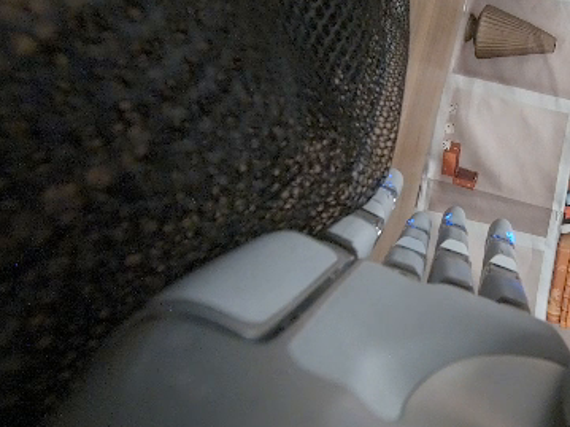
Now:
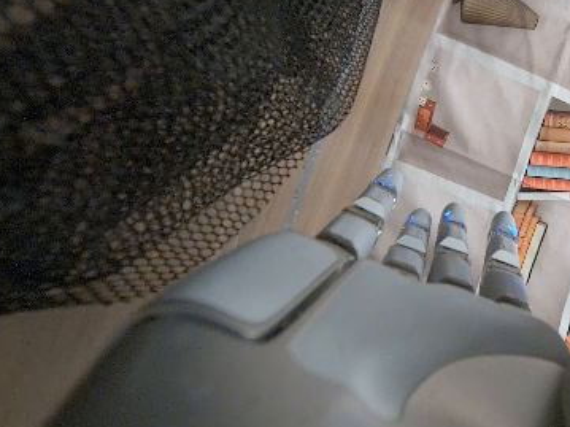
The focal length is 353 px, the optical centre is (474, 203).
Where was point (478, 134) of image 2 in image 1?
[509, 169]
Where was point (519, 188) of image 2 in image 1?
[562, 219]
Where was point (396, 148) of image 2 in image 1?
[424, 198]
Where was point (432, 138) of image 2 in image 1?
[462, 182]
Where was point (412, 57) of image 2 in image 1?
[431, 103]
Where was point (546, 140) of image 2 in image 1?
out of view
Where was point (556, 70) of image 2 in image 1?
out of view
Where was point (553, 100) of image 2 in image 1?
out of view
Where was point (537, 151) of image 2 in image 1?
out of view
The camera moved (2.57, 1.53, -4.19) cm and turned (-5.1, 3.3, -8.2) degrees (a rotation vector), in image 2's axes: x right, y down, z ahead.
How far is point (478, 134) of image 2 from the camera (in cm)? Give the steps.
Match in image 1: (509, 169)
Lens distortion: small
Without the rotation = (509, 169) rotated by (5.1, -3.3, 8.2) degrees = (496, 141)
Parallax in x = 496 - 478 = 18 px
Pixels from centre = 496 - 474 = 22 px
Depth = (focal length * move right - pixels from centre * move ahead) / parallax = (353 * 2.57 - 22 * (-4.19)) / 18 = (907.21 - (-92.18)) / 18 = 999.39 / 18 = 55.5 cm
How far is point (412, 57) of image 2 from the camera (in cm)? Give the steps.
Match in image 1: (431, 103)
Lens distortion: small, but non-square pixels can throw off triangulation
Depth ≈ 49.0 cm
